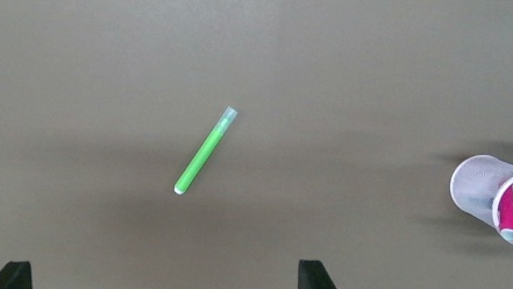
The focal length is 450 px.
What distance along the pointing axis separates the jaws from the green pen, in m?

About 0.412 metres.

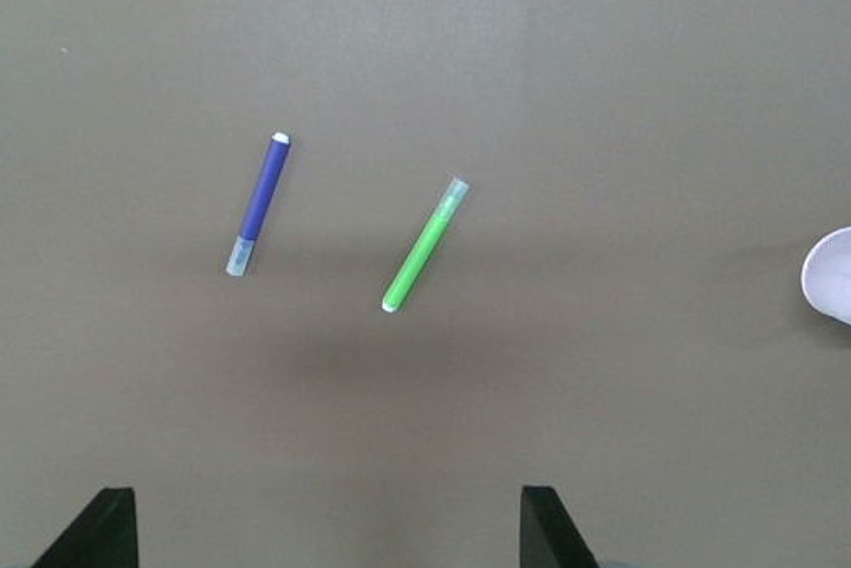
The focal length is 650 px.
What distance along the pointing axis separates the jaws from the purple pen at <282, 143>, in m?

About 0.395 metres.

